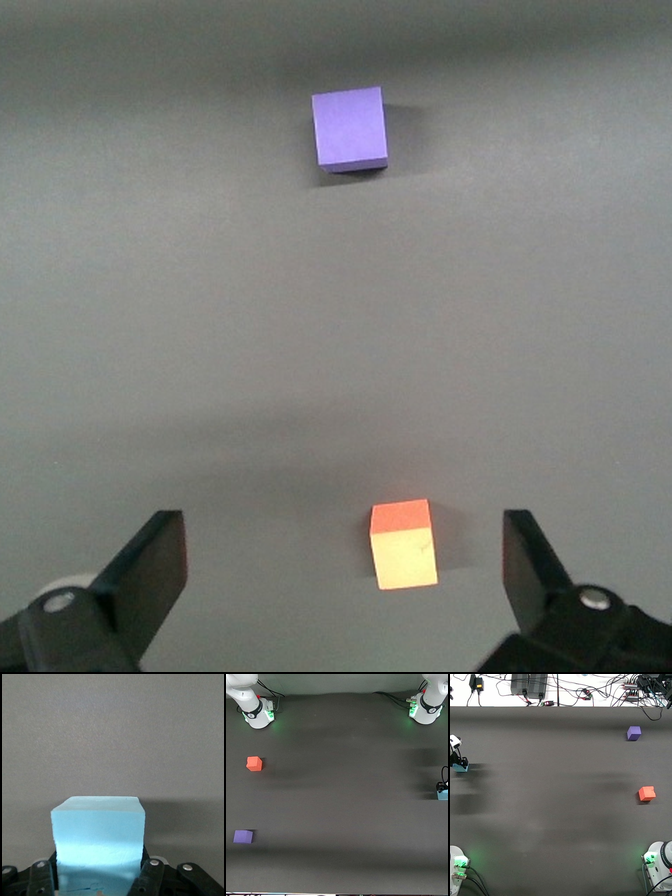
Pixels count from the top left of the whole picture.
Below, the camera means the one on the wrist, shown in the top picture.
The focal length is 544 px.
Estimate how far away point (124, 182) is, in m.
0.55
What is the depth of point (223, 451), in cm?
59.4
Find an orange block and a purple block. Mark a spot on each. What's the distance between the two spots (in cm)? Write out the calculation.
Orange block: pixel (403, 545), depth ≈ 54.0 cm
Purple block: pixel (349, 127), depth ≈ 47.7 cm
Difference across the image ≈ 39.6 cm
Depth difference = 54.0 − 47.7 = 6.3 cm
Straight-line distance = √(difference across the image² + depth difference²) = √(39.6² + 6.3²) = 40.1 cm
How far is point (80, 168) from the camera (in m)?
0.55
